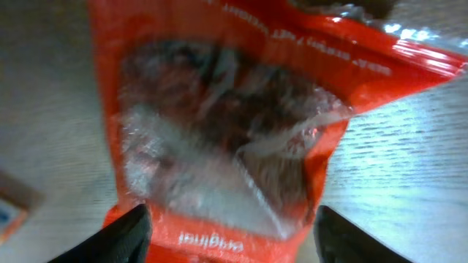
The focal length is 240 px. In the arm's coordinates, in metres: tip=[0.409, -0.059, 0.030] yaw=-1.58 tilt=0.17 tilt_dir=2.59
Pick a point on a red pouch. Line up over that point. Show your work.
Red pouch: pixel (360, 68)
Spot straight below the gripper: (233, 202)
Gap right in the image ≈ 0.047 m
Gap up in the image ≈ 0.052 m
Image right, in the arm's axes = (cos(yaw), sin(yaw)) = (cos(-1.58), sin(-1.58)) = (-0.009, -1.000)
Image up, in the arm's axes = (-sin(yaw), cos(yaw)) = (1.000, -0.009)
Move = gap right · image right + gap up · image up = 0.047 · (-0.009, -1.000) + 0.052 · (1.000, -0.009) = (0.052, -0.047) m
Goal = tip + move = (0.409, -0.059) + (0.052, -0.047) = (0.461, -0.106) m
Distance to move = √(0.052² + (-0.047)²) = 0.070 m
Lined up to begin with (within 0.02 m)? 0.070 ≥ 0.02, so no
